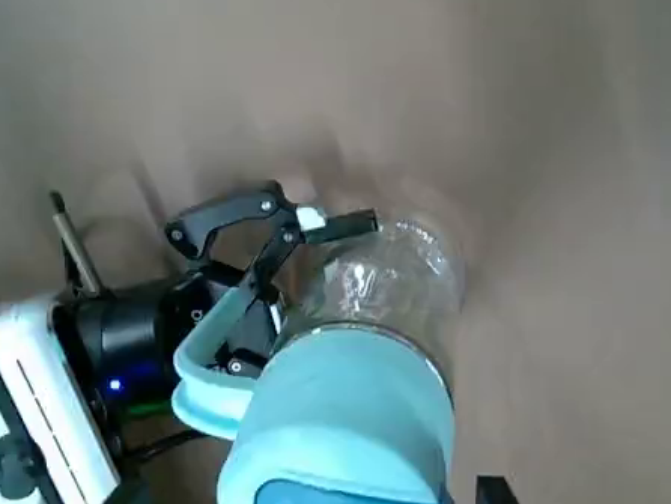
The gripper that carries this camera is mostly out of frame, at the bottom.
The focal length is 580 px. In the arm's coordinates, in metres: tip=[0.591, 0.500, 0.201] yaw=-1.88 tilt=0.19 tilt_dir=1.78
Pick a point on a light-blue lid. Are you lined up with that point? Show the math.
Light-blue lid: pixel (340, 437)
Going straight down, the gripper lands at: (317, 486)
Gap right in the image ≈ 0.009 m
Gap up in the image ≈ 0.021 m
Image right, in the arm's axes = (cos(yaw), sin(yaw)) = (cos(-1.88), sin(-1.88)) = (-0.304, -0.953)
Image up, in the arm's axes = (-sin(yaw), cos(yaw)) = (0.953, -0.304)
Move = gap right × image right + gap up × image up = 0.009 × (-0.304, -0.953) + 0.021 × (0.953, -0.304) = (0.017, -0.015) m
Goal = tip + move = (0.591, 0.500) + (0.017, -0.015) = (0.608, 0.485) m
Distance to move = √(0.017² + (-0.015)²) = 0.023 m
Lined up (within 0.02 m)? 0.023 ≥ 0.02, so no
